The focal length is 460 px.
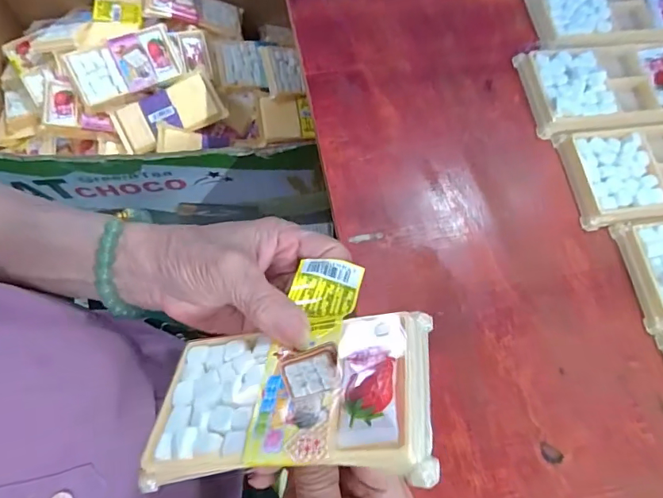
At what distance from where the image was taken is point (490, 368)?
0.963ft

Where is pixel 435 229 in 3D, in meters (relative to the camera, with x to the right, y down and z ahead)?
(0.074, -0.014, 0.325)

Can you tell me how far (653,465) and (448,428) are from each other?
12.8cm

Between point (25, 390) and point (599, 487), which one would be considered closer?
point (25, 390)

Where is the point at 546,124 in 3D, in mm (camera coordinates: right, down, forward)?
(167, -96, 357)

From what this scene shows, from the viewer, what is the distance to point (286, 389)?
0.670ft

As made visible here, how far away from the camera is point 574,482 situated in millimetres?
270

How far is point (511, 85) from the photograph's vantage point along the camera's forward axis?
15.09 inches

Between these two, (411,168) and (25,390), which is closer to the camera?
(25,390)

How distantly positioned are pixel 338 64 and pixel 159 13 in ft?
1.345

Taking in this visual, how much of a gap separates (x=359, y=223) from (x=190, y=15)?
1.682 ft

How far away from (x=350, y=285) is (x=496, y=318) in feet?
0.382

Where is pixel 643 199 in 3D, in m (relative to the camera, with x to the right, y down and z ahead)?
(0.228, -0.035, 0.334)

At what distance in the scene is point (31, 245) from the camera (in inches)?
10.93

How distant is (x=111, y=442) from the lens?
249 millimetres

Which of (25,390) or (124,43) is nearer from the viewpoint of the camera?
(25,390)

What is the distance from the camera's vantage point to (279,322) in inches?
8.85

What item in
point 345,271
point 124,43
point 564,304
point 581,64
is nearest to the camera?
point 345,271

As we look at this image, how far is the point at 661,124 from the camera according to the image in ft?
1.192

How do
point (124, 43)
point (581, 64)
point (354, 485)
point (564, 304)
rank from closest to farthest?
point (354, 485), point (564, 304), point (581, 64), point (124, 43)

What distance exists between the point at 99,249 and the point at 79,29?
0.535 metres

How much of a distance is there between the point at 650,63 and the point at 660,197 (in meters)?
0.126

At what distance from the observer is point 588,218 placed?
13.07 inches
